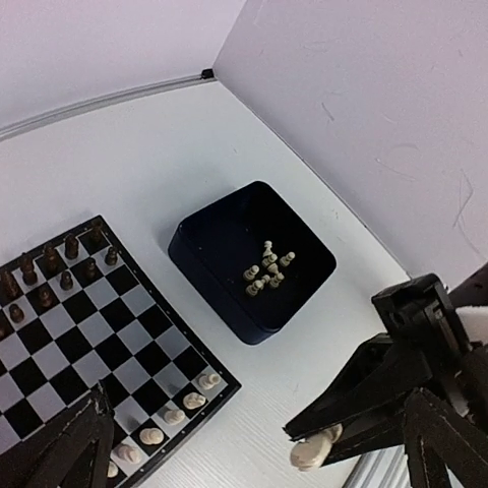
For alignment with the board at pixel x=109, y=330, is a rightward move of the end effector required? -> no
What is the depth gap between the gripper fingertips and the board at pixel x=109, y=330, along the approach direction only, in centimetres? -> 21.2 centimetres
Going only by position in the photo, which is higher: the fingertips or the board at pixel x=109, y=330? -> the board at pixel x=109, y=330
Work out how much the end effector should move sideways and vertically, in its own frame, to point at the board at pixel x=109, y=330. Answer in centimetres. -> left by 16.7 centimetres / down by 15.6 centimetres
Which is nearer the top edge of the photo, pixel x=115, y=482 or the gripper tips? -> the gripper tips
